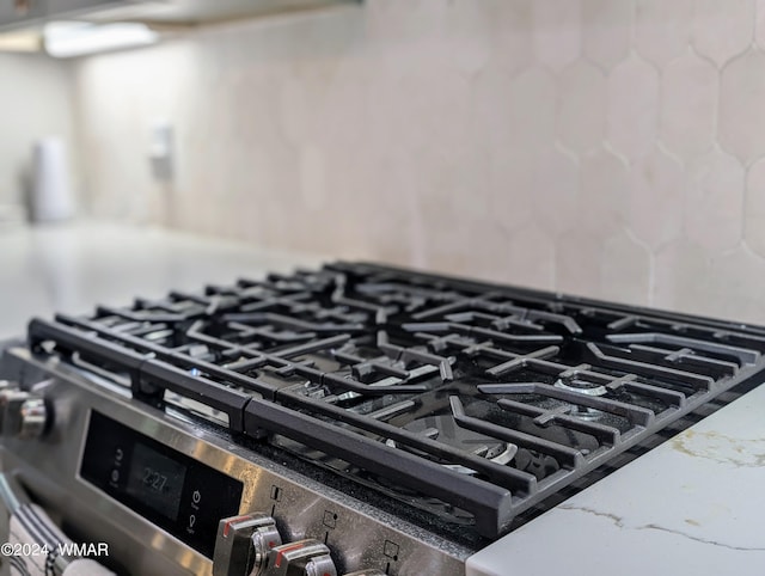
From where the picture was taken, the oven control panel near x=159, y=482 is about 1.56 m away.
